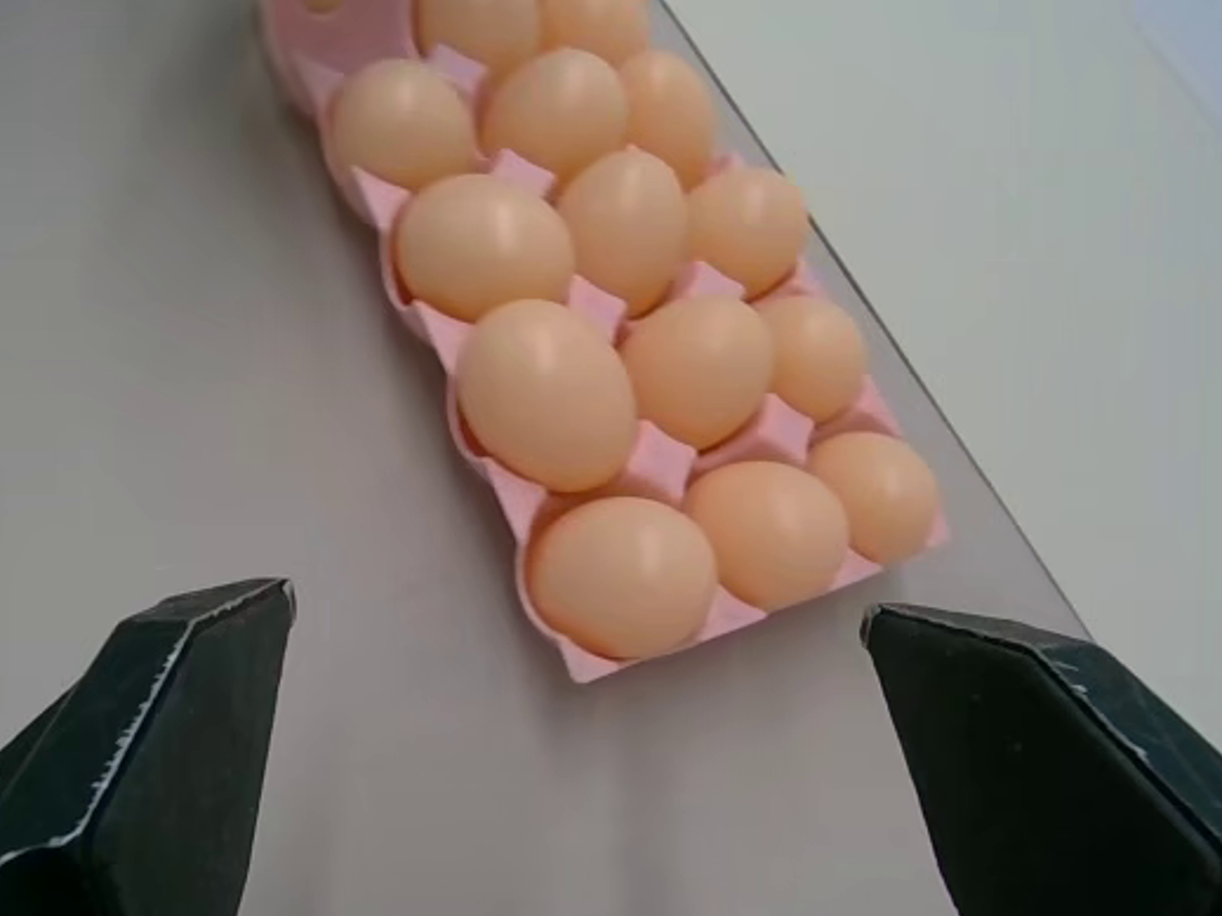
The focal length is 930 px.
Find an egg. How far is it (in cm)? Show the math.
Pixel: (622, 563)
Endpoints: (526, 578), (716, 578)
Size in the image = 716 − 526 = 190 px
Physical size ≈ 4.4 cm
Distance from the camera = focal length × physical size / size in the image = 930 × 4.4 / 190 = 21.5 cm
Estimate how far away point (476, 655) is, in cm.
23.3
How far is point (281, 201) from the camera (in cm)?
27.7
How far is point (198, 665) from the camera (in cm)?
7.3
